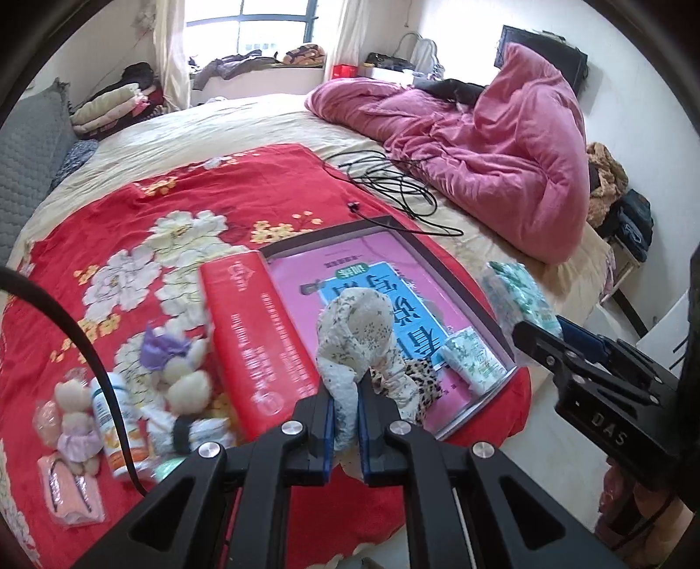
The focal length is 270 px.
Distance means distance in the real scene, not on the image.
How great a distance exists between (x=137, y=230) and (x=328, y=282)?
38.8 centimetres

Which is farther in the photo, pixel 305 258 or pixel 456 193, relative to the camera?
pixel 456 193

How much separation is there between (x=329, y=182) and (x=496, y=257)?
0.378 m

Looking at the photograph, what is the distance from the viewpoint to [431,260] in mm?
378

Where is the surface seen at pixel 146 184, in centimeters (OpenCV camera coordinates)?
(-49.1, -29.7, 47.0)

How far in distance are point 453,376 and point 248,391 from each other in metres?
0.226

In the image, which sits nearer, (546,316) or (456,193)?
(546,316)

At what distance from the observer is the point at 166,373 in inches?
8.48

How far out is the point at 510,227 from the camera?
1.491 ft

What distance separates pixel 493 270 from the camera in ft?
0.561

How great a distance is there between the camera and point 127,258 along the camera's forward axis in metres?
0.340

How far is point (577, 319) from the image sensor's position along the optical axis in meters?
0.430

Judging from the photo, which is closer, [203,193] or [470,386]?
[470,386]

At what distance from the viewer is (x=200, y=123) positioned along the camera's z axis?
852mm

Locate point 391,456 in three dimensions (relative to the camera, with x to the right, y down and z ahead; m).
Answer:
(0.013, 0.044, 0.069)

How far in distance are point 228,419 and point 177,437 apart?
0.055 metres

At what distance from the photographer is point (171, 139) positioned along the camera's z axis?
28.36 inches

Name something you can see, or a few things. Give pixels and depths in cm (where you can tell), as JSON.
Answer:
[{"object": "pink packet", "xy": [70, 495]}, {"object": "small teddy", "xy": [75, 420]}, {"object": "leopard-print scrunchie", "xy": [420, 377]}, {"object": "pink duvet", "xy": [495, 145], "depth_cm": 49.2}, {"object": "white bottle", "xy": [110, 430]}, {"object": "red floral blanket", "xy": [145, 210], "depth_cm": 41.3}]
